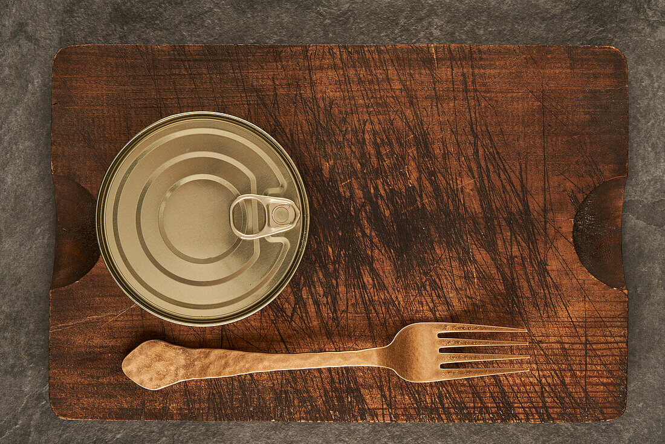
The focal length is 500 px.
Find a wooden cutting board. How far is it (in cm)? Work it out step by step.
Pixel: (380, 225)
Endpoints: (57, 229), (619, 225)
Span in the image = √((619 - 57)² + (229 - 225)²) = 562 px
Actual span ≈ 25.4 cm
Distance from the camera = focal length × actual span / span in the image = 500 × 25.4 / 562 = 22.6 cm
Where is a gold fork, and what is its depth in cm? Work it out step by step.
Pixel: (395, 355)
Endpoints: (122, 365), (525, 355)
Span in the image = √((525 - 122)² + (365 - 355)²) = 403 px
Actual span ≈ 17.9 cm
Distance from the camera = focal length × actual span / span in the image = 500 × 17.9 / 403 = 22.2 cm
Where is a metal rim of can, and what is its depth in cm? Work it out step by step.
Pixel: (111, 177)
Endpoints: (97, 205), (308, 231)
Span in the image = √((308 - 97)² + (231 - 205)²) = 213 px
Actual span ≈ 8.8 cm
Distance from the camera = focal length × actual span / span in the image = 500 × 8.8 / 213 = 20.7 cm
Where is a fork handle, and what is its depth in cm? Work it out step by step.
Pixel: (226, 362)
Endpoints: (122, 366), (379, 358)
Span in the image = √((379 - 122)² + (366 - 358)²) = 257 px
Actual span ≈ 11.4 cm
Distance from the camera = focal length × actual span / span in the image = 500 × 11.4 / 257 = 22.2 cm
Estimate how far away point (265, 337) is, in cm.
22.8
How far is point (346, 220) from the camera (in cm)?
22.7
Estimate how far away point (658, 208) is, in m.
0.288
